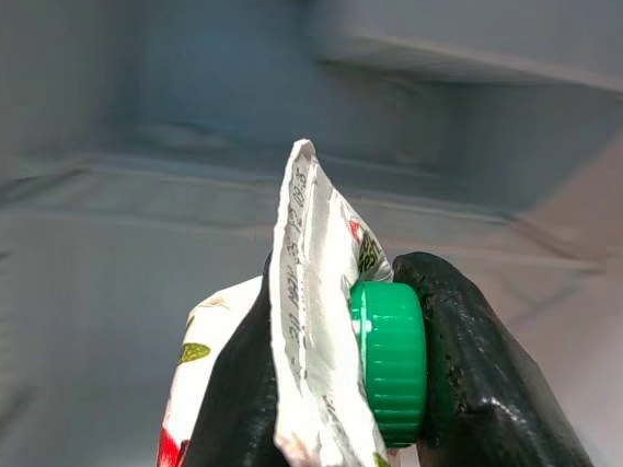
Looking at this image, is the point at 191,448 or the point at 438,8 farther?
the point at 438,8

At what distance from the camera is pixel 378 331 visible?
6.9 centimetres

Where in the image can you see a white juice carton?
(315, 328)

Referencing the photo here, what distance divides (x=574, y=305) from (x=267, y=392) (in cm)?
27.9

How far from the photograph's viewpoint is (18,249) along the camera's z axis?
0.246 meters

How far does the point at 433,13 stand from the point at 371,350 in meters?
0.190

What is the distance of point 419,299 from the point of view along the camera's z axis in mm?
75

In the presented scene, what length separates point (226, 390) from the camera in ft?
0.205

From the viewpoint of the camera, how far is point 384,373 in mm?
67

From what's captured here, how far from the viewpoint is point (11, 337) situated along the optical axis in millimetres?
261

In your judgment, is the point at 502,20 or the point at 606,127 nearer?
the point at 502,20

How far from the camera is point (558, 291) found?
0.288 meters

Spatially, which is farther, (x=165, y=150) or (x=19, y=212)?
(x=165, y=150)

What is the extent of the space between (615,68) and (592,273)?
120 millimetres

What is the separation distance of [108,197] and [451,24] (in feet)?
0.700

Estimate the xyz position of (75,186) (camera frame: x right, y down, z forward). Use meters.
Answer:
(-0.141, -0.028, 0.268)

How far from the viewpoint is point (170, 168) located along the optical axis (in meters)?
0.324

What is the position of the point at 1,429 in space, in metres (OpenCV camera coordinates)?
(-0.178, 0.112, 0.262)
